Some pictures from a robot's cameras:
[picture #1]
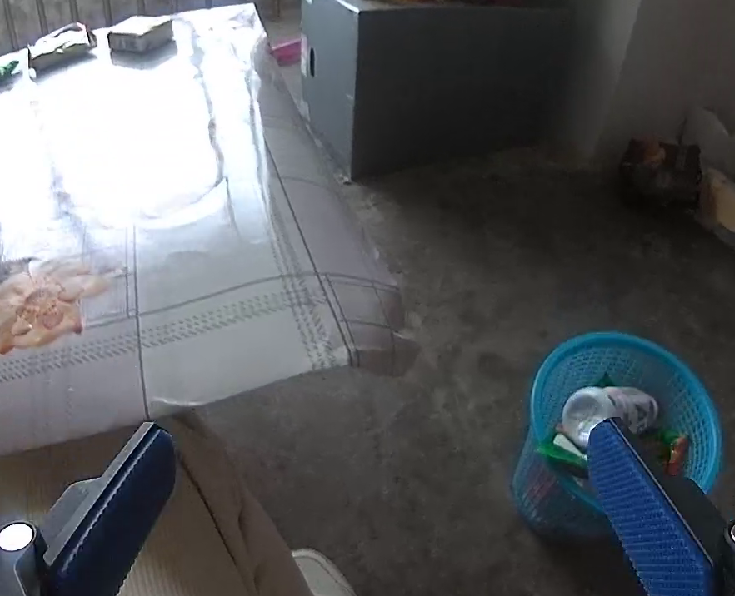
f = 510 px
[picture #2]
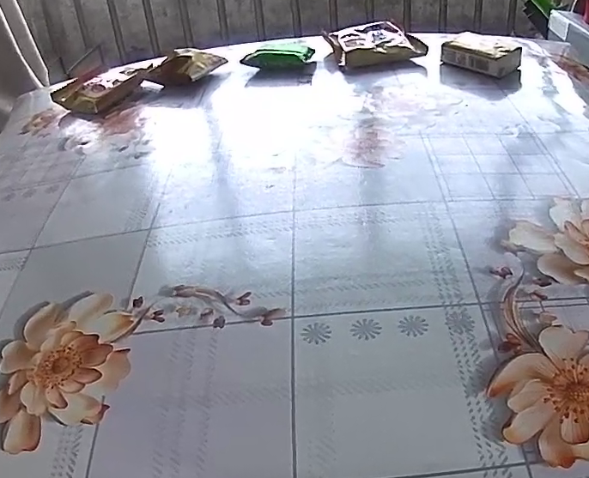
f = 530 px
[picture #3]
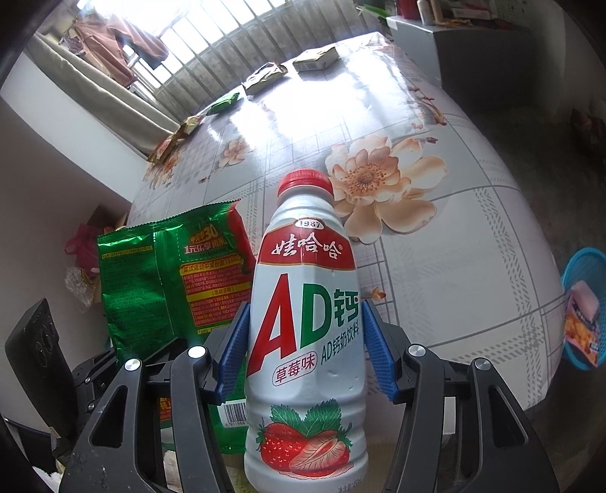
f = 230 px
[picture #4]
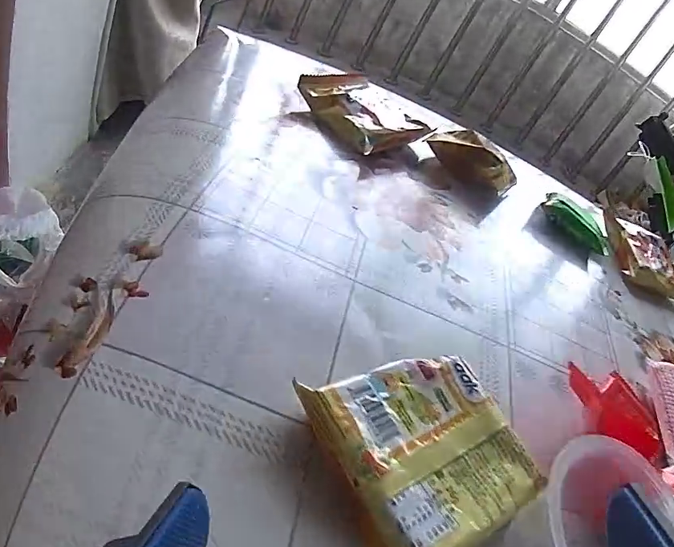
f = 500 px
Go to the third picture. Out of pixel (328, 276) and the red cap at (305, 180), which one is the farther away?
I think the red cap at (305, 180).

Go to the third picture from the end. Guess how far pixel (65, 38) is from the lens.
207.2 centimeters.

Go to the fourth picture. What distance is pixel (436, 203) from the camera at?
About 36.8 centimeters from the camera.

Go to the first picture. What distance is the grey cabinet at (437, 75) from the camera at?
The camera is 102.4 centimeters from the grey cabinet at (437, 75).

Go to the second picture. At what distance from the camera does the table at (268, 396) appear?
Roughly 24.2 centimeters.

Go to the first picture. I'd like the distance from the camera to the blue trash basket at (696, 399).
It's roughly 53.7 centimeters from the lens.

